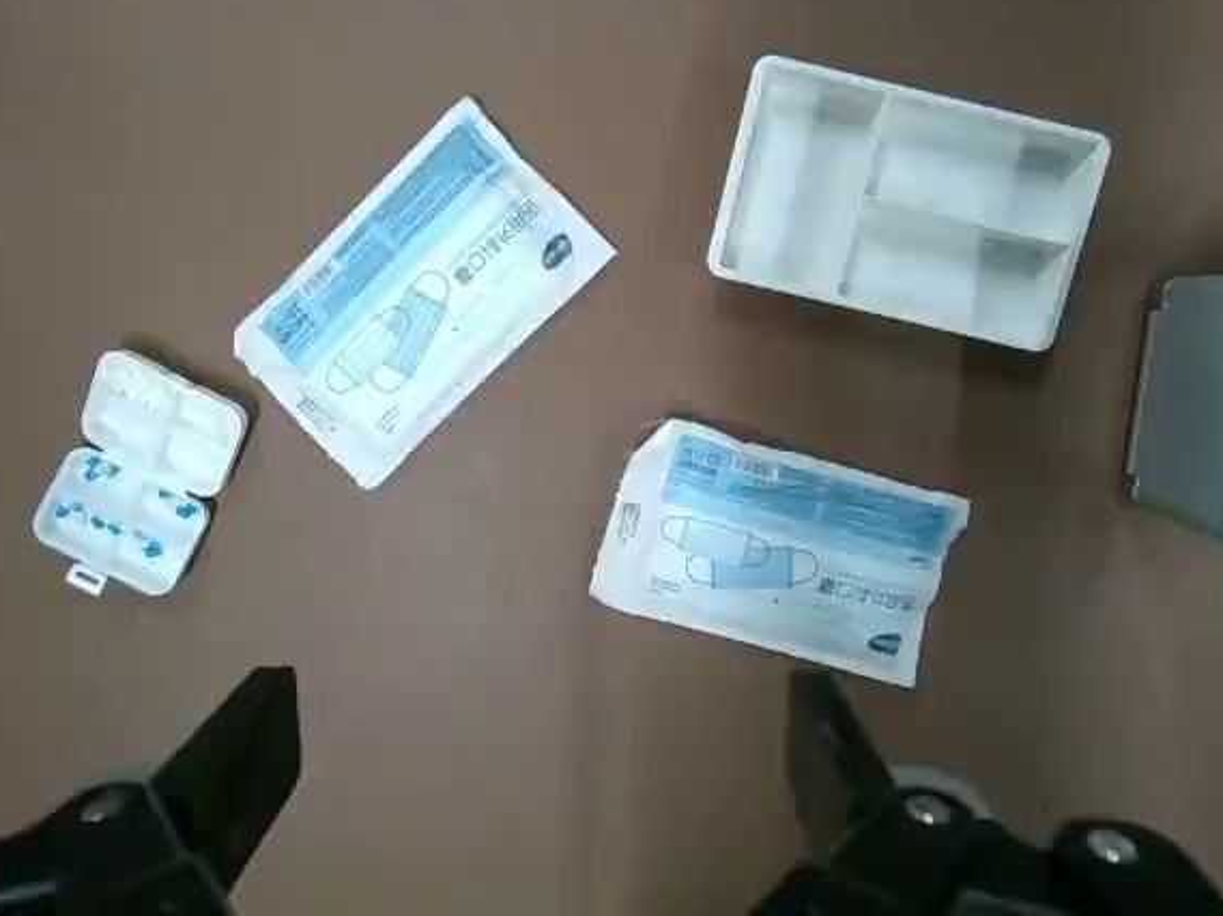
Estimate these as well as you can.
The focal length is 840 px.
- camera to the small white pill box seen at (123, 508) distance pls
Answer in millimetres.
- 602 millimeters
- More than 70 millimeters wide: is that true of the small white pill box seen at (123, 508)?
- yes
